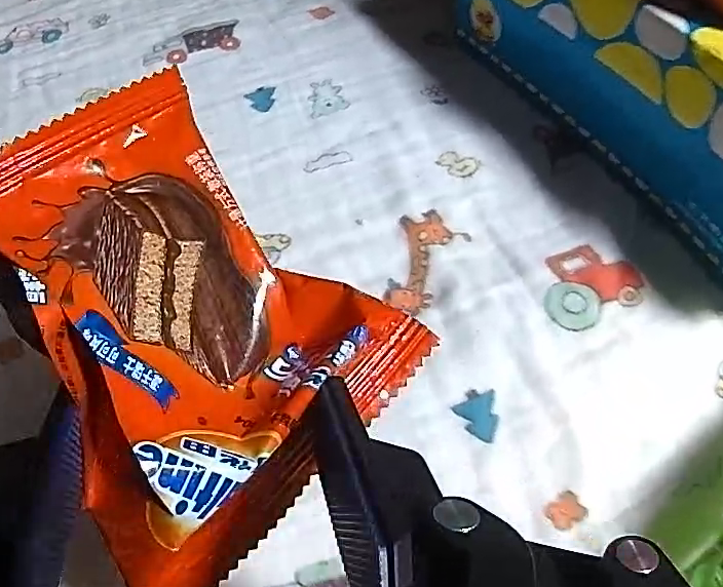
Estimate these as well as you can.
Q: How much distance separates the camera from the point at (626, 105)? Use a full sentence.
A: Along the camera's viewing axis, the point at (626, 105) is 233mm out.
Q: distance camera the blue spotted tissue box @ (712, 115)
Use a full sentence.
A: Relative to the camera, the blue spotted tissue box @ (712, 115) sits at a depth of 193mm.
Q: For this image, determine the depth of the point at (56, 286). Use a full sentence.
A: The depth of the point at (56, 286) is 107mm.
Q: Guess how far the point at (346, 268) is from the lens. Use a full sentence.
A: Measured from the camera, the point at (346, 268) is 238mm away.
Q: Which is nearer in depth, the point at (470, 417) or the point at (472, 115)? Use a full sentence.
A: In the comparison between the point at (470, 417) and the point at (472, 115), the closer to the camera is the point at (470, 417).
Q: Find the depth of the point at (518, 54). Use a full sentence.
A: From the viewpoint of this photo, the point at (518, 54) is 283mm away.
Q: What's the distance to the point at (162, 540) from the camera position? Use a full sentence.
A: In camera coordinates, the point at (162, 540) has a depth of 102mm.
